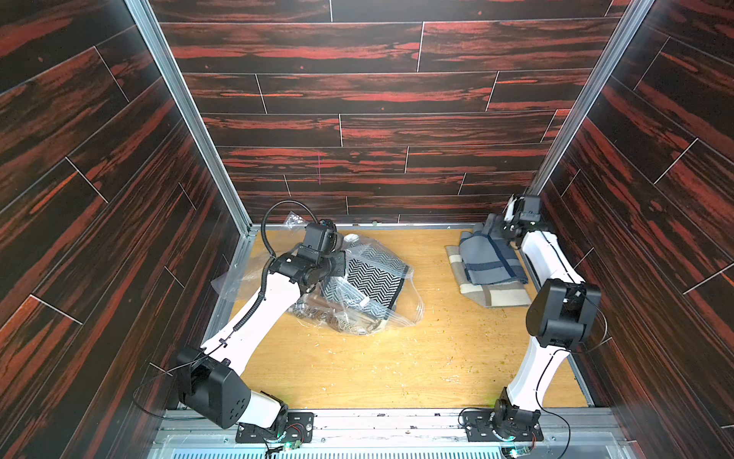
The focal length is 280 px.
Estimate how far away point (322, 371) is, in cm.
85.5
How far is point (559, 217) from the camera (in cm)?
96.9
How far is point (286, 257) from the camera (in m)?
0.56
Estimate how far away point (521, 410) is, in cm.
64.1
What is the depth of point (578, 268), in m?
0.88
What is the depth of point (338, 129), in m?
0.90
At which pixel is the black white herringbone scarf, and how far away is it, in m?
(373, 280), 0.897 m
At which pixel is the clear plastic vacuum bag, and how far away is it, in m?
(377, 291), 0.880 m
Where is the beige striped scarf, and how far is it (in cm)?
(510, 293), 96.6 cm
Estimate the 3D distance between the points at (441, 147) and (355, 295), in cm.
58.5
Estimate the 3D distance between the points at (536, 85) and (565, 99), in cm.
11.9
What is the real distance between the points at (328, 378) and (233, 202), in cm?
76.3
